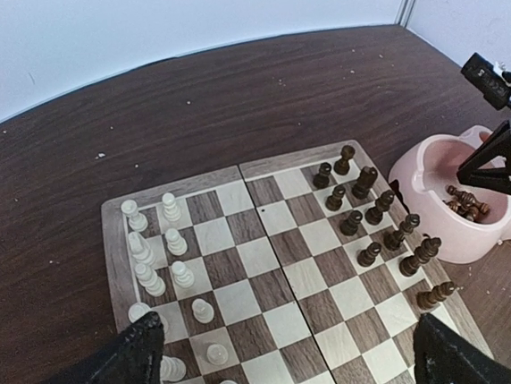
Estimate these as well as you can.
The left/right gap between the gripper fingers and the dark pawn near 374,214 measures 7.9 centimeters to the right.
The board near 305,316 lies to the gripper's right.
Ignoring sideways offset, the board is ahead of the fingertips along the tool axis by 9.0 centimeters.
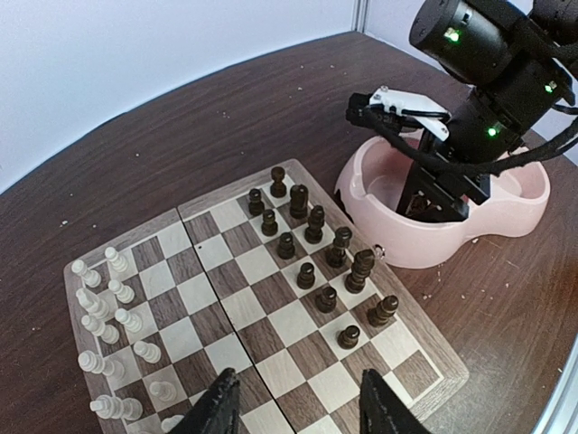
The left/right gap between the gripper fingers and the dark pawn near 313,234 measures 1.2 centimeters to the right.
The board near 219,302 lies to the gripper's left.
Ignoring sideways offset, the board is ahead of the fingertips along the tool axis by 13.2 centimeters.
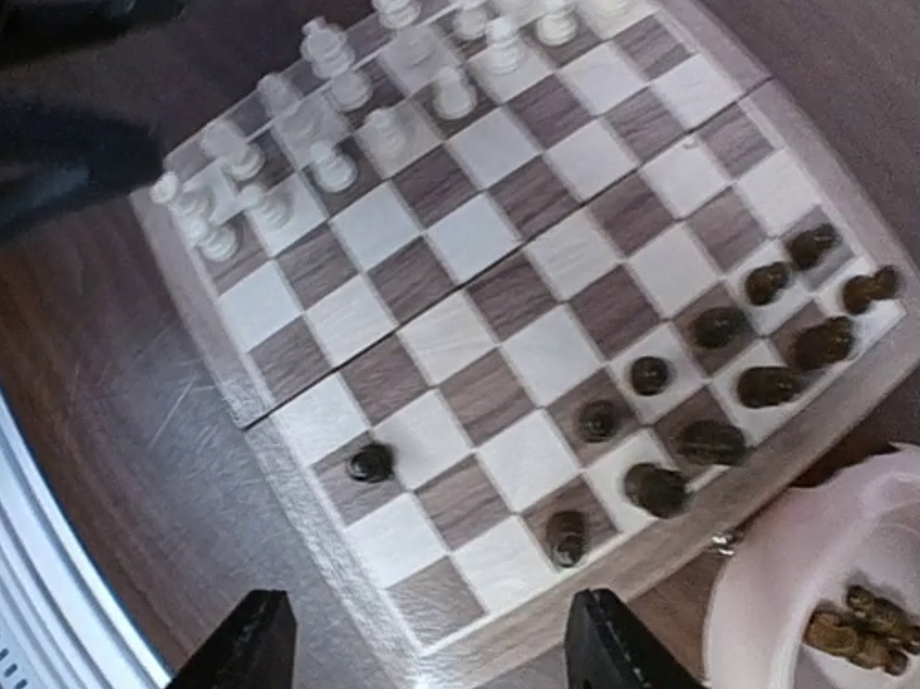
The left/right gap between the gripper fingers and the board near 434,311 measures 0.3 centimeters to the right.
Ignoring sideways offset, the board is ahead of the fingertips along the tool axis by 16.4 centimeters.
